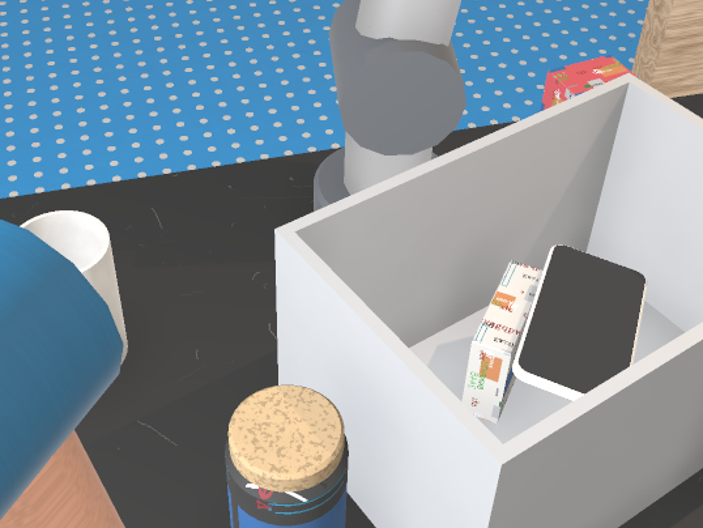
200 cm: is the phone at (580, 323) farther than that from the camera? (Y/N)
N.
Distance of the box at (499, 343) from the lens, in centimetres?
67.6 cm.
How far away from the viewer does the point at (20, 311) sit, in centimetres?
23.2 cm.
